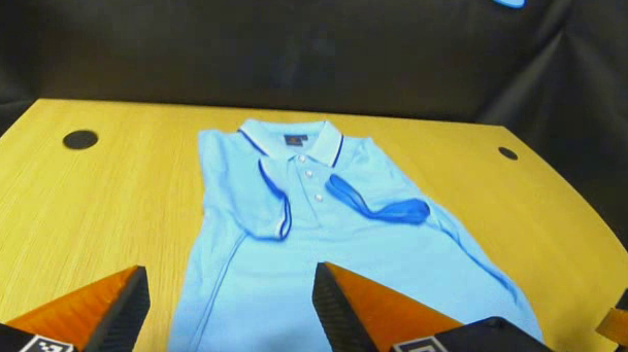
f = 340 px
The 3D distance between the light blue polo shirt @ (298, 294) and the yellow wooden table @ (40, 222) comes to 26.3 centimetres.
From point (175, 194) to point (157, 3) it is 31.8 centimetres.
Along the camera's viewing axis, the yellow wooden table @ (40, 222) is 24.4 centimetres out.
Taking depth into account, point (64, 177) and point (465, 97) are 74.7 centimetres apart.
